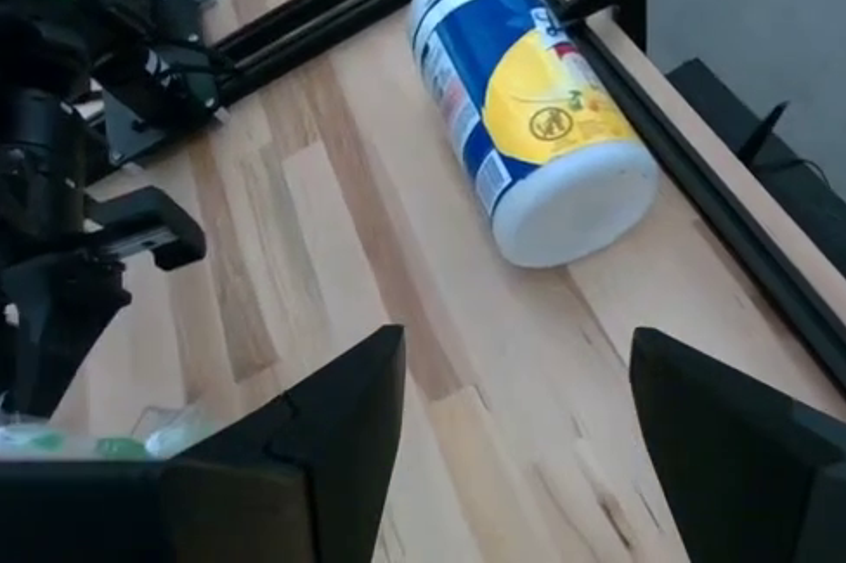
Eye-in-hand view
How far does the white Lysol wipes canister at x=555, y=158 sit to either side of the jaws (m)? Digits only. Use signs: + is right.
0.038
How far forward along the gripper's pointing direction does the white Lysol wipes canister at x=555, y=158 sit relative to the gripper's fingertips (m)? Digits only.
0.211
